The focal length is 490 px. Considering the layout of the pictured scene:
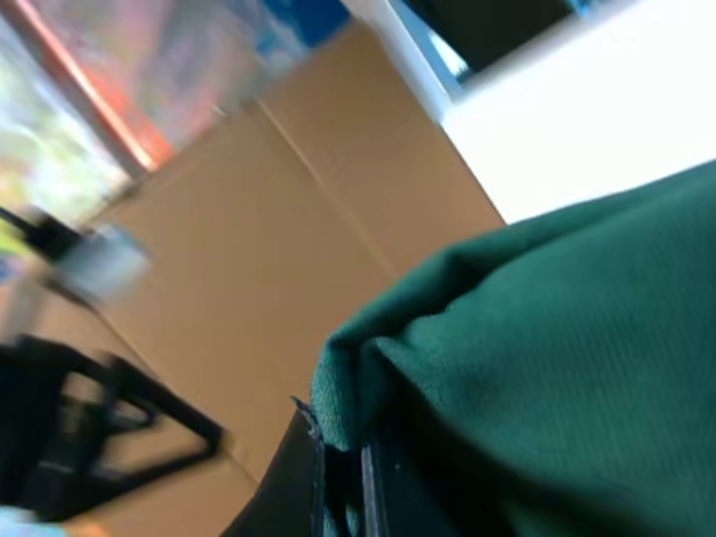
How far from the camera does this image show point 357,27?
30.90 inches

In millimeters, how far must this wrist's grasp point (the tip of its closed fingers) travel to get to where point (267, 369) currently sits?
717

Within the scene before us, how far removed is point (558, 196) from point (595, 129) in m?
0.124

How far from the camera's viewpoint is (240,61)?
30.18 inches

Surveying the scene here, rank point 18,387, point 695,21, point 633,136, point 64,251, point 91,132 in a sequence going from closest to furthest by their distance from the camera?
point 18,387 < point 64,251 < point 695,21 < point 633,136 < point 91,132

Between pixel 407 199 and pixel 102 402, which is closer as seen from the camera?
pixel 102 402

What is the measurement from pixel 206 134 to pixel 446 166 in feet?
1.291

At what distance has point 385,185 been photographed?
801 millimetres

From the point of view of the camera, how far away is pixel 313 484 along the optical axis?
0.062 meters

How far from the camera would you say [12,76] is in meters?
0.700

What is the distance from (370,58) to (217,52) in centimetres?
24.7

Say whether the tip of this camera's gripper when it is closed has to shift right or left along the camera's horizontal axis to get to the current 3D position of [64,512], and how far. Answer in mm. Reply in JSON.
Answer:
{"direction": "left", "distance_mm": 113}

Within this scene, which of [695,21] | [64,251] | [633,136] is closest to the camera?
[64,251]

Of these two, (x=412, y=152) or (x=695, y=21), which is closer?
(x=695, y=21)

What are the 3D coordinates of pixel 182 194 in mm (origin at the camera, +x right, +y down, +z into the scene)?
(-277, -117, 755)

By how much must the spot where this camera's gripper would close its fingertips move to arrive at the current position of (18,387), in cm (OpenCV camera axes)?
(-13.8, 1.5, 10.0)

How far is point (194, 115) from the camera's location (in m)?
0.764

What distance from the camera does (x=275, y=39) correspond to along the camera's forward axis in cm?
77.2

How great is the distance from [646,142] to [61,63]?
80.9 centimetres

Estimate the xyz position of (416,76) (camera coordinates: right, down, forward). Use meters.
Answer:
(0.096, -0.315, 0.796)

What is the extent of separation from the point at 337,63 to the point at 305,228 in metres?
0.274

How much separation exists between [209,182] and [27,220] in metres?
0.526

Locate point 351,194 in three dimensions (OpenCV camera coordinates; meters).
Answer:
(-0.012, -0.121, 0.794)

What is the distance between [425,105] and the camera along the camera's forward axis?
80.6 cm

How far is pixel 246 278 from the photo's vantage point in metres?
0.774

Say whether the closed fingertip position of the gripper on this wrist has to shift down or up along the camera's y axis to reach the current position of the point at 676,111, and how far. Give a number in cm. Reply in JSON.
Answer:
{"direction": "up", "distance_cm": 19.9}

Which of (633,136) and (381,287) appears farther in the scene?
(381,287)
